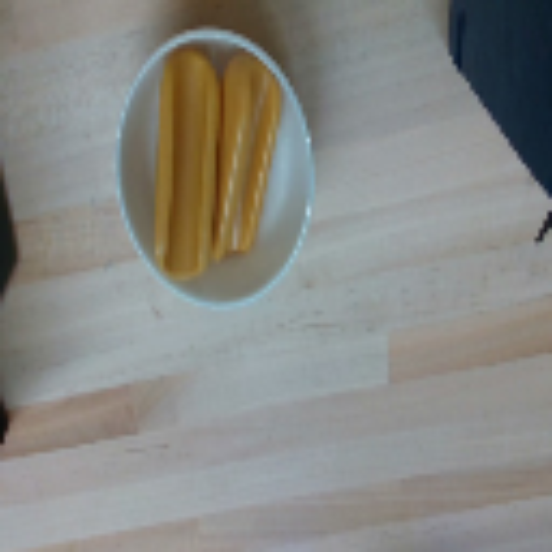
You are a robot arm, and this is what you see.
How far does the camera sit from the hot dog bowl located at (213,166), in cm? 33 cm
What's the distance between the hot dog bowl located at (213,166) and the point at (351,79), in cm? 9 cm
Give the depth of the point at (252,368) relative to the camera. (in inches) 16 in
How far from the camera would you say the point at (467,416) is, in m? 0.42 m
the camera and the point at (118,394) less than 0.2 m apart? no
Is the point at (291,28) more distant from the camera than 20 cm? yes
